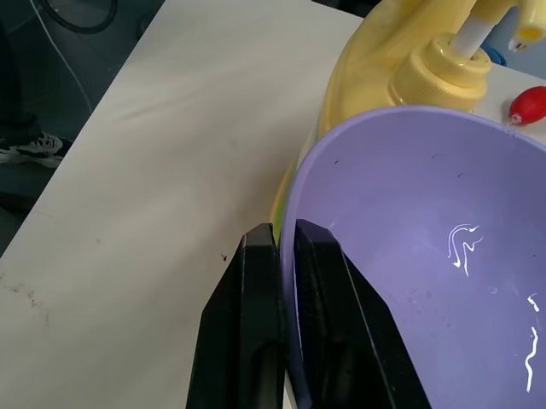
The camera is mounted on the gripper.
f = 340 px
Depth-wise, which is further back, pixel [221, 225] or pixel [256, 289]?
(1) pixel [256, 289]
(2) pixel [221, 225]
2

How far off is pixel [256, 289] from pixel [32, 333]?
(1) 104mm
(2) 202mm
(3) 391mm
2

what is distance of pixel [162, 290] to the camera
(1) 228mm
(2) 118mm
1

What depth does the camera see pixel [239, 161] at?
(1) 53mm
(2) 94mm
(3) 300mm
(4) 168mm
3

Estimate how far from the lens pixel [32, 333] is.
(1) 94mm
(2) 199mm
2

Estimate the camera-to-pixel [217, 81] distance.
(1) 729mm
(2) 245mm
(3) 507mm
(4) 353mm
4

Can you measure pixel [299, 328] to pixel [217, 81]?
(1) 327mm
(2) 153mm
1

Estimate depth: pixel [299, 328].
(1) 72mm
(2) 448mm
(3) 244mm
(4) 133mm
1

